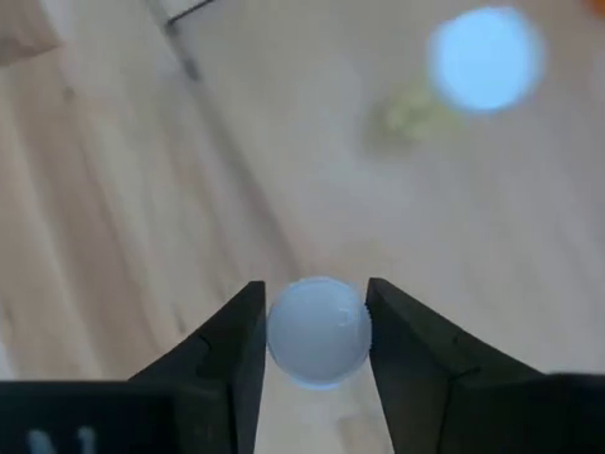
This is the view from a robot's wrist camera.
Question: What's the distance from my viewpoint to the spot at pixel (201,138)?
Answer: 209 millimeters

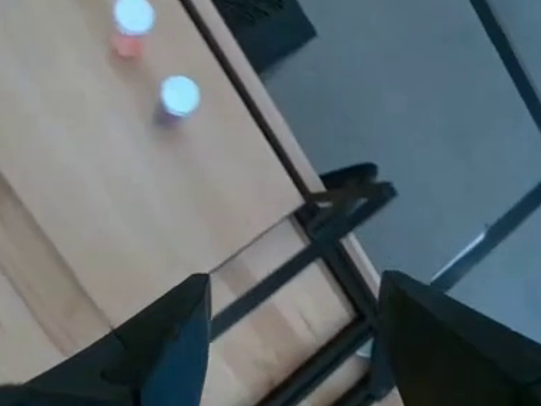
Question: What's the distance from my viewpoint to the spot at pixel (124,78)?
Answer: 374 millimeters

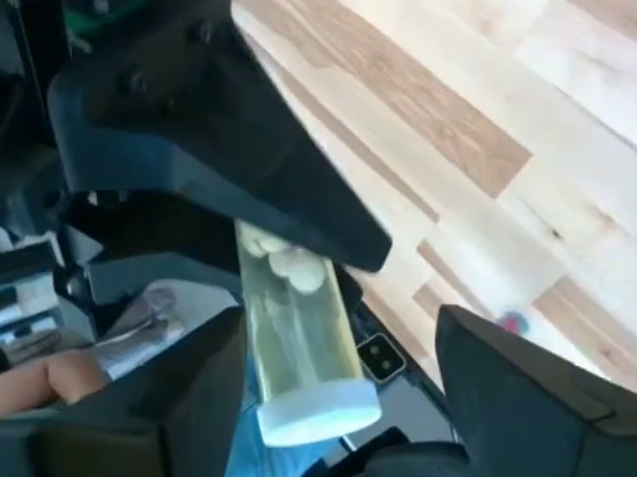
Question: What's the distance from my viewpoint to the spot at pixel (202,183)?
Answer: 111 millimeters

